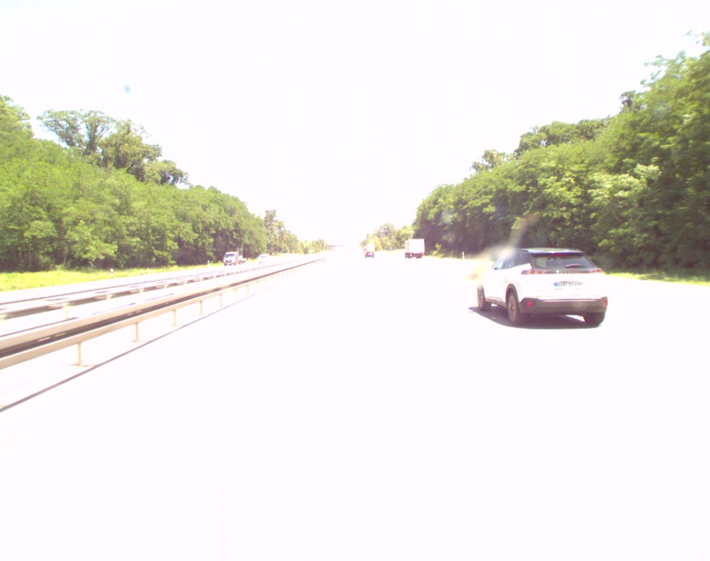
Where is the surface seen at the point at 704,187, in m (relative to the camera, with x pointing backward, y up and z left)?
(-28.90, 4.99, -18.74)

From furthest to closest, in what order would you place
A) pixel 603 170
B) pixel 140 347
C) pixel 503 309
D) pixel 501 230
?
pixel 501 230, pixel 603 170, pixel 503 309, pixel 140 347

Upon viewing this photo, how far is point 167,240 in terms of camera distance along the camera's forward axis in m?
76.9

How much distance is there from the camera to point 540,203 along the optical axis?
57.1 m

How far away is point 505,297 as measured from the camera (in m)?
11.4

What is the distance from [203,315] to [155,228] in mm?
65978

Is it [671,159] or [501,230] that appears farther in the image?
[501,230]

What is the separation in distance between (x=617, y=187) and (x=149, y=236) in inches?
2344

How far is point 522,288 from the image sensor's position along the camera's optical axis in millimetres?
10221

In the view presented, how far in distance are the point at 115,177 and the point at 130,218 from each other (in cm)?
601

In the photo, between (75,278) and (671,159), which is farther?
(75,278)

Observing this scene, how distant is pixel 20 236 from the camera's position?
190 feet

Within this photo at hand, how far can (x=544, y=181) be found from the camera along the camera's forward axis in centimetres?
5465

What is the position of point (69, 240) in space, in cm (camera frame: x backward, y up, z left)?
(-6238, 482, 3384)

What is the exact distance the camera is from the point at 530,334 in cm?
971

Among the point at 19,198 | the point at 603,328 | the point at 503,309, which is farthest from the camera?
the point at 19,198

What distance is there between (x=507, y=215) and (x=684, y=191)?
3878 centimetres

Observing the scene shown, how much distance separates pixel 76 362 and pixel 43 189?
60.1 m

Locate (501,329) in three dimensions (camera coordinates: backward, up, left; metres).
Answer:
(-10.29, -0.88, -2.76)

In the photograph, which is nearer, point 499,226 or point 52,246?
point 52,246

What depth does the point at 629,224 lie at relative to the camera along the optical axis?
31608mm

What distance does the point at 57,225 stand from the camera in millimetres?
62886

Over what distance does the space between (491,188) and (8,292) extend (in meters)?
56.0
